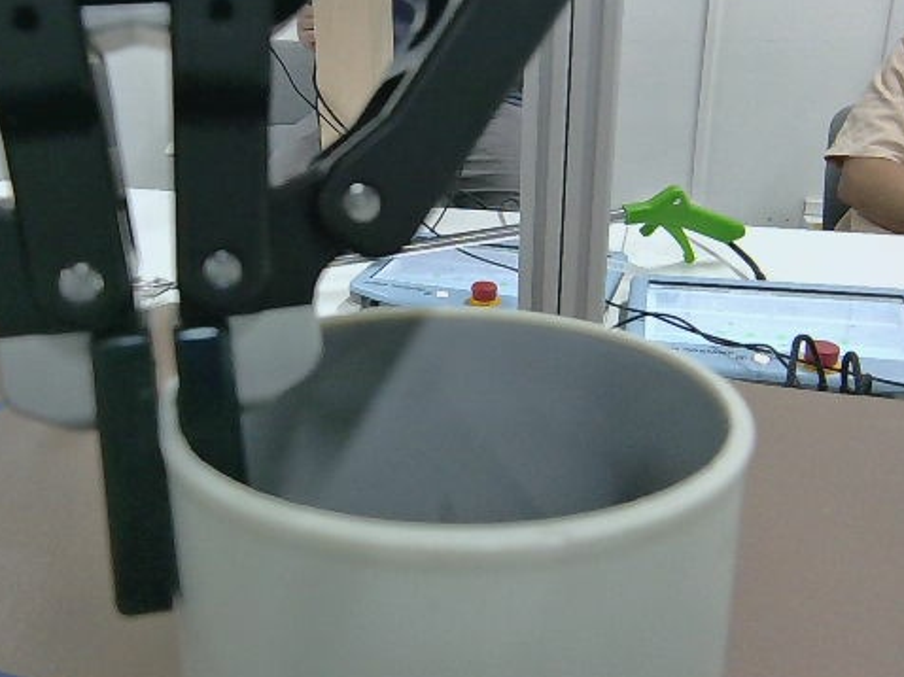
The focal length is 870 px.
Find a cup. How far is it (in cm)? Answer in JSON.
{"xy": [486, 555], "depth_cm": 9.4}
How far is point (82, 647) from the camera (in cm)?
43.4
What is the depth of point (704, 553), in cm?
10.7
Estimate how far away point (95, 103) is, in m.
0.114
